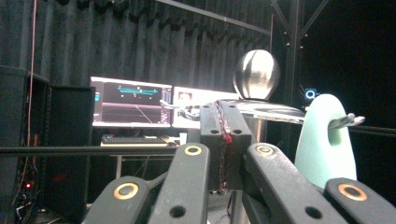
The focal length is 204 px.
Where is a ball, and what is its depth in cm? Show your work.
Pixel: (256, 74)
Edges: (254, 99), (259, 50)
Size in the image = √((259 - 254)² + (99 - 50)²) = 49 px
Physical size ≈ 3.4 cm
Depth = focal length · physical size / size in the image = 204 · 3.4 / 49 = 14.2 cm
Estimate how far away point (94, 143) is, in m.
1.548
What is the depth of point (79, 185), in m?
1.432
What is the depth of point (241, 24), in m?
2.311
